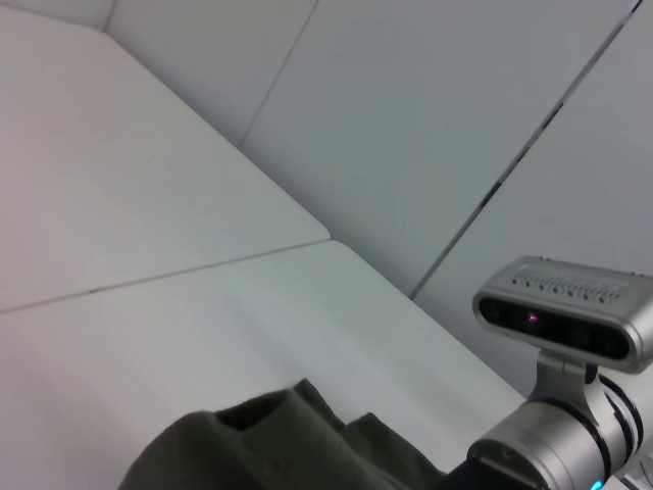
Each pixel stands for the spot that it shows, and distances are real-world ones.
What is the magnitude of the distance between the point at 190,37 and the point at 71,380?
78.7cm

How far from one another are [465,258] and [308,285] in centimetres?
26.7

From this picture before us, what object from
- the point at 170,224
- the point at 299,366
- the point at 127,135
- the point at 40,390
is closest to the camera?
the point at 40,390

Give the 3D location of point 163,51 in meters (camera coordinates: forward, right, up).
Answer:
(1.116, -0.278, 0.353)

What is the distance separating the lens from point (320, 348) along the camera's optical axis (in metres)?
0.676

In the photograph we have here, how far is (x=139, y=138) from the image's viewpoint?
86.8cm

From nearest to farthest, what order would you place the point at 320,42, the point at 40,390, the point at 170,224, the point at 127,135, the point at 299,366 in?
the point at 40,390
the point at 299,366
the point at 170,224
the point at 127,135
the point at 320,42

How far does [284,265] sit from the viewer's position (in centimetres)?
79.3

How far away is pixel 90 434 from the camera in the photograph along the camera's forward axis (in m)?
0.427

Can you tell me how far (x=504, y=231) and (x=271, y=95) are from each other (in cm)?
44.1

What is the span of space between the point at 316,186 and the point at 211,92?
0.260m

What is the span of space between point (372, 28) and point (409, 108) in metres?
0.135

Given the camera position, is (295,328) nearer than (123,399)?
No

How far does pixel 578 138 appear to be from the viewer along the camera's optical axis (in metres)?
0.826

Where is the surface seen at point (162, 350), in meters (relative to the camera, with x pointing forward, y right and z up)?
(0.535, -0.135, -0.087)

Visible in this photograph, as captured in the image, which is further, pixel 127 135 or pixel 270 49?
pixel 270 49

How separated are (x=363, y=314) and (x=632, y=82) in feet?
1.464

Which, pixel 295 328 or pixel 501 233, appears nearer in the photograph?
pixel 295 328

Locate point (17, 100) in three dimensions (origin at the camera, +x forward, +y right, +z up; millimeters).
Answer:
(761, -366, 181)

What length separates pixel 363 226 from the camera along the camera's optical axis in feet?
3.247

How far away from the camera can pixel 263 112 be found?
105.2 cm

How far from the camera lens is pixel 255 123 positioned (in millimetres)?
1062

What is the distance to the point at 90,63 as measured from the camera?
98.6 cm
